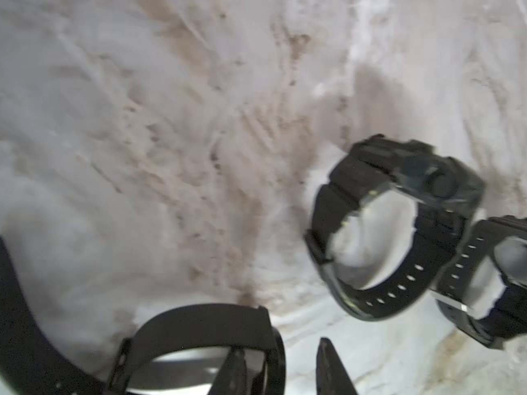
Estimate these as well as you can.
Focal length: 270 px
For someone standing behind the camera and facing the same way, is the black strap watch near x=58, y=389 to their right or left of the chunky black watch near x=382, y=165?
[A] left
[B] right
A
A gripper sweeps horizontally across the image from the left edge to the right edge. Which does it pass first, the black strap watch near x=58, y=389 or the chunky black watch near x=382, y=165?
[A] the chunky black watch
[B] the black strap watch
B
